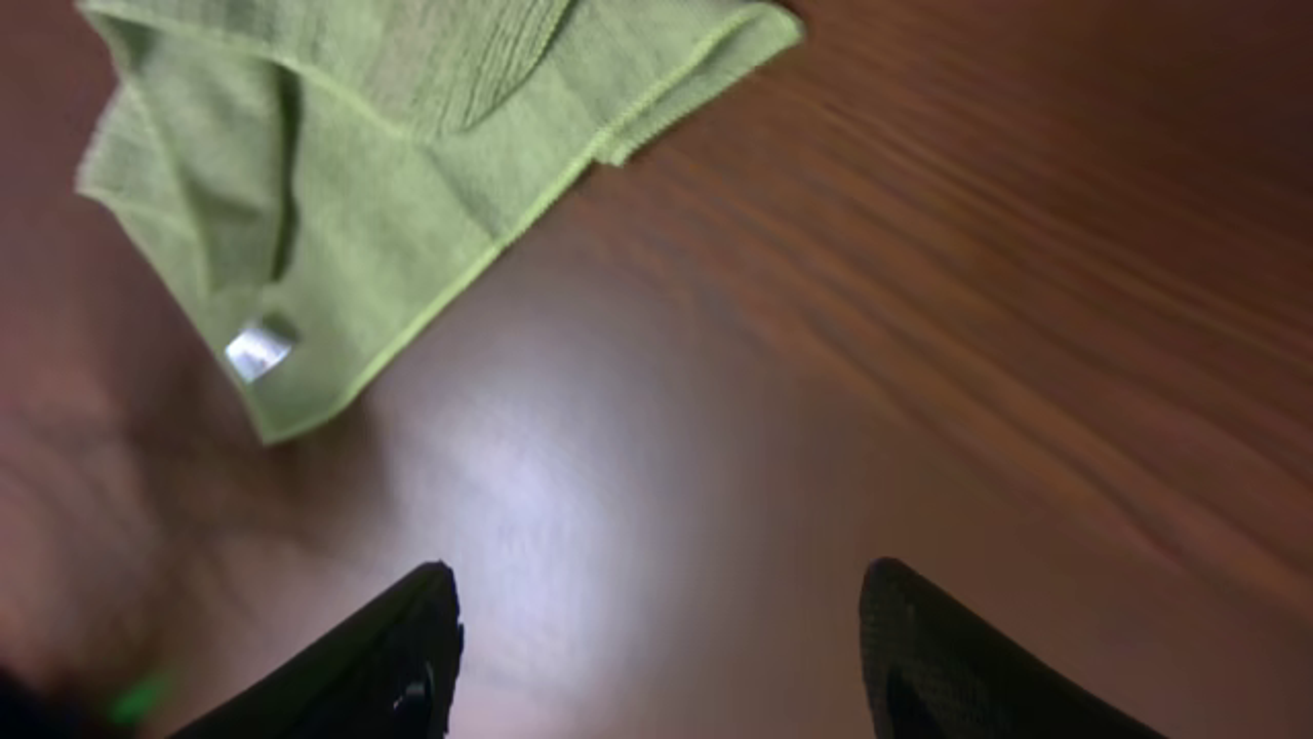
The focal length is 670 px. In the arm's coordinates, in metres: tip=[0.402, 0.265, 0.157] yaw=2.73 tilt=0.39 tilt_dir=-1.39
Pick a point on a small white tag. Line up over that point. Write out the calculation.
Small white tag: pixel (257, 349)
Going straight down, the gripper lands at: (750, 409)
Gap right in the image ~ -0.231 m
Gap up in the image ~ 0.018 m
Image right, in the arm's axes = (cos(yaw), sin(yaw)) = (cos(2.73), sin(2.73)) = (-0.916, 0.400)
Image up, in the arm's axes = (-sin(yaw), cos(yaw)) = (-0.400, -0.916)
Move = gap right * image right + gap up * image up = -0.231 * (-0.916, 0.400) + 0.018 * (-0.400, -0.916) = (0.204, -0.109) m
New position = tip + move = (0.402, 0.265) + (0.204, -0.109) = (0.606, 0.156) m
Length of the move = sqrt(0.204**2 + (-0.109)**2) = 0.231 m
Lined up already (within 0.02 m)? 0.231 >= 0.02, so no
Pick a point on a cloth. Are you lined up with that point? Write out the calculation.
Cloth: pixel (339, 142)
Going straight down, the gripper lands at: (750, 409)
Gap right in the image ~ -0.178 m
Gap up in the image ~ 0.110 m
Image right, in the arm's axes = (cos(yaw), sin(yaw)) = (cos(2.73), sin(2.73)) = (-0.916, 0.400)
Image up, in the arm's axes = (-sin(yaw), cos(yaw)) = (-0.400, -0.916)
Move = gap right * image right + gap up * image up = -0.178 * (-0.916, 0.400) + 0.110 * (-0.400, -0.916) = (0.119, -0.172) m
New position = tip + move = (0.402, 0.265) + (0.119, -0.172) = (0.521, 0.093) m
Length of the move = sqrt(0.119**2 + (-0.172)**2) = 0.209 m
Lined up (within 0.02 m)? 0.209 >= 0.02, so no
